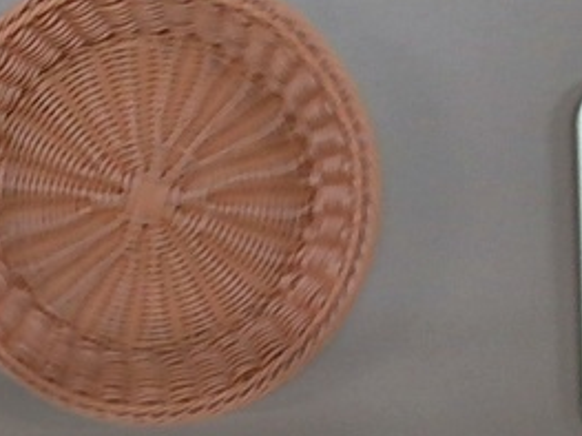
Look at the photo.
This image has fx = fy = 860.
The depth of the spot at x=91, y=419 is 60.9 centimetres.
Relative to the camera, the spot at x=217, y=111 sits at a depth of 58.8 centimetres.
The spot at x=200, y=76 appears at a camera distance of 58.4 centimetres.
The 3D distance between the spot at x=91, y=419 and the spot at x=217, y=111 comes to 23.9 centimetres.
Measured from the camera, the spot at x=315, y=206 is 59.4 centimetres away.
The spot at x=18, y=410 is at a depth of 60.1 centimetres.
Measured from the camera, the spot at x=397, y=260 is 62.6 centimetres away.
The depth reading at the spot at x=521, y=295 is 63.9 centimetres.
